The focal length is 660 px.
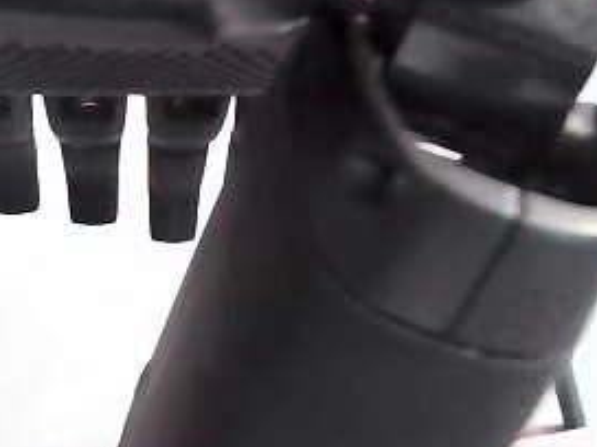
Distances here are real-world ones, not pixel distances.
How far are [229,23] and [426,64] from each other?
0.018 m

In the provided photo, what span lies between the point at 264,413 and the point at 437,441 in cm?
1.5

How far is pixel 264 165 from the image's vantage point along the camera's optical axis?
0.059m

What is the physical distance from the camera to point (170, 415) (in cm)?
6.8

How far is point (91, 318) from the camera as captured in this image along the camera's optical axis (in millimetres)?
514

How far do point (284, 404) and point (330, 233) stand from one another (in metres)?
0.017

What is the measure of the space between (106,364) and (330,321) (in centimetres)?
49.2

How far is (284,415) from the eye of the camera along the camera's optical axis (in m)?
0.059

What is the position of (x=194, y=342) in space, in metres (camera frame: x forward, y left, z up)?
(0.065, 0.011, -0.012)

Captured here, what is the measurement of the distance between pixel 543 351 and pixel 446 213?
0.051 ft

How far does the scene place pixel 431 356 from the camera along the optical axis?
2.18 inches

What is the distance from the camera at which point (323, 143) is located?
55 millimetres

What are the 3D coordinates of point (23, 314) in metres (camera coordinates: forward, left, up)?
(0.509, 0.227, -0.075)

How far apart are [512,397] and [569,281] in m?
0.012

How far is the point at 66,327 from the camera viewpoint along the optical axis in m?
0.511

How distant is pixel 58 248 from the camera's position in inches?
20.53

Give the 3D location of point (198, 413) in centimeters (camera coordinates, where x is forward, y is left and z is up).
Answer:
(6.4, 1.0, -1.9)

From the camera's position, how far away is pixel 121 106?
14.0cm
